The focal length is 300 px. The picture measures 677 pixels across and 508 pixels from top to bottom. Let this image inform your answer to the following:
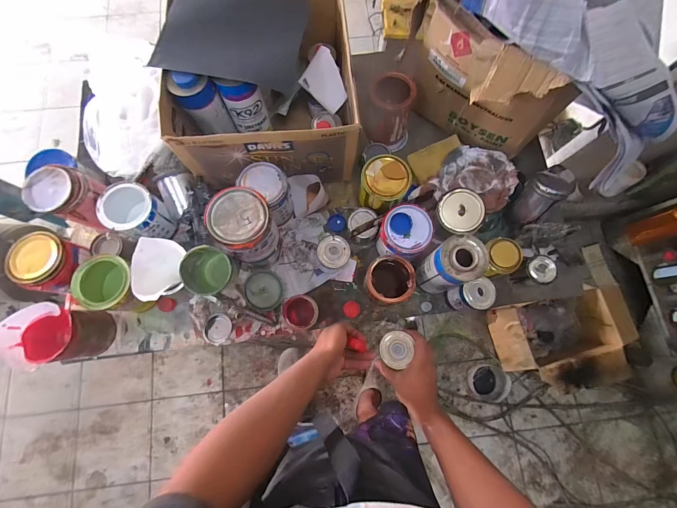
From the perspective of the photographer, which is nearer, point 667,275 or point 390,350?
point 390,350

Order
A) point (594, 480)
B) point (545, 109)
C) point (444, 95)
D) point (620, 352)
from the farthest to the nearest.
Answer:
1. point (594, 480)
2. point (620, 352)
3. point (444, 95)
4. point (545, 109)

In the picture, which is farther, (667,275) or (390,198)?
(667,275)

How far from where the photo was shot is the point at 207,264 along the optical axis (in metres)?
0.612

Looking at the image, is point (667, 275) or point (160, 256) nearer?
point (160, 256)

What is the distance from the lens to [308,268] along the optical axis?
70.7cm

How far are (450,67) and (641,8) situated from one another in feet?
1.064

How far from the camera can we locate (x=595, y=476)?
1265mm

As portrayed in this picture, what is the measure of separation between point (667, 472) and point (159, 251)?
2141 millimetres

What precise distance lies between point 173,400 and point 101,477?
0.365 meters

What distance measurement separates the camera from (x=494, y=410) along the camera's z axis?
1.286 metres

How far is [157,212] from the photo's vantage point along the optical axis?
0.648m

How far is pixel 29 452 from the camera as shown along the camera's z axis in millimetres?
1208

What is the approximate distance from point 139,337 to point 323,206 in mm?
509

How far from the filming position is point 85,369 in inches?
51.53

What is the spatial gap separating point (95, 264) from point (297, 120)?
566 mm

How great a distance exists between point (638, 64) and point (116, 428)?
187.4cm

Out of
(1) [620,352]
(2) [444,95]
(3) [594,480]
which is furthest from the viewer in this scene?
(3) [594,480]

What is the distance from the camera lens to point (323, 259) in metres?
0.643

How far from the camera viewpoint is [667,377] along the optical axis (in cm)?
135.5

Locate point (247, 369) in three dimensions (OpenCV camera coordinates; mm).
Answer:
(-395, 505, 1308)

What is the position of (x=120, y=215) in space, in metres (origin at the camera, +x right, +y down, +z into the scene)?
(-0.484, -0.085, 0.667)

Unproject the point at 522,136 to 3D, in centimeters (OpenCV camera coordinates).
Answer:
(42.9, -27.2, 69.8)
